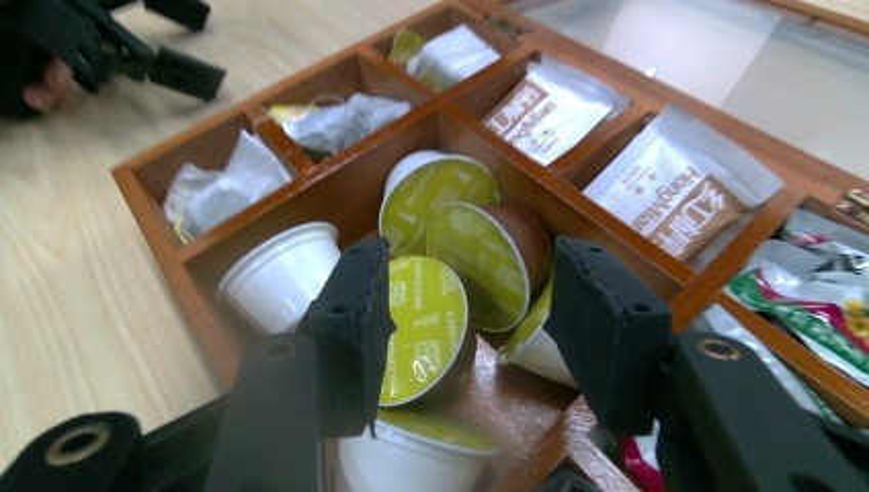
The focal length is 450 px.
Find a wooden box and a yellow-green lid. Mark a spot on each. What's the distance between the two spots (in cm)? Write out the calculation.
Wooden box: at (519, 406), depth ≈ 17.0 cm
Yellow-green lid: at (427, 292), depth ≈ 15.4 cm
Offset across the image ≈ 5.8 cm
Depth offset = 17.0 − 15.4 = 1.6 cm
Distance = √(offset across the image² + depth offset²) = √(5.8² + 1.6²) = 6.0 cm
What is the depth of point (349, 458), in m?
0.128
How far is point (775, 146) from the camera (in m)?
0.170
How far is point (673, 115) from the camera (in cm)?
17.3
